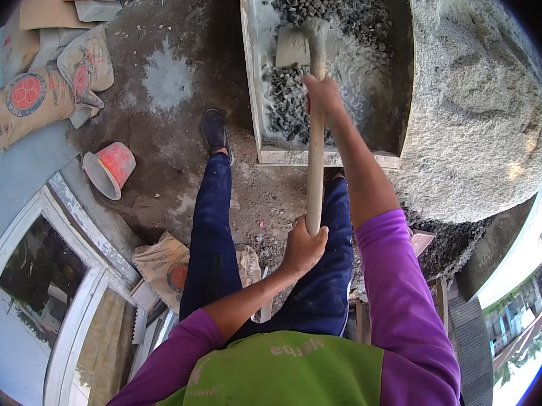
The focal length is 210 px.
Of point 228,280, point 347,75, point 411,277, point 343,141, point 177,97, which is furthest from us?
point 177,97

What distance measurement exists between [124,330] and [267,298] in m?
1.384

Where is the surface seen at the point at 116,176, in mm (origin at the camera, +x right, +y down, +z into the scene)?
(-710, -132, 766)

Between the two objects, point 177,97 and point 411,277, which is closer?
point 411,277

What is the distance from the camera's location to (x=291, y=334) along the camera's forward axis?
0.860 ft

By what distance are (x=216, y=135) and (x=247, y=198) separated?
1.291ft

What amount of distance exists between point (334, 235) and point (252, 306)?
0.420m

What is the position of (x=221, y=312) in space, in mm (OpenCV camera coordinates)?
(-91, 203, 340)

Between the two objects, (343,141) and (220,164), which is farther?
(220,164)

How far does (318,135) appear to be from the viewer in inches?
16.39

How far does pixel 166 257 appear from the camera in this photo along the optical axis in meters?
1.209

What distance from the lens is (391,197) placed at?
317 millimetres

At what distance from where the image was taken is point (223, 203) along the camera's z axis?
696 millimetres

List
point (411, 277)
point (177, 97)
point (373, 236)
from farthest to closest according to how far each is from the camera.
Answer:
point (177, 97)
point (373, 236)
point (411, 277)

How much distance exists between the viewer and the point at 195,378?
0.168m

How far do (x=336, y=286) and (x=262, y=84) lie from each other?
669 millimetres

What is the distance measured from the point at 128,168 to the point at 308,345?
1035 mm

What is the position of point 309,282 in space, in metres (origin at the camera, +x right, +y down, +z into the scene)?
(0.114, 0.229, 0.562)

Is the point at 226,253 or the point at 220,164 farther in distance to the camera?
the point at 220,164

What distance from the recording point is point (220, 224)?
614 mm

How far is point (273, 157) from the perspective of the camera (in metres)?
0.599

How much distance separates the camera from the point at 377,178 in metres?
0.322

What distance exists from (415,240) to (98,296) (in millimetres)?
2033
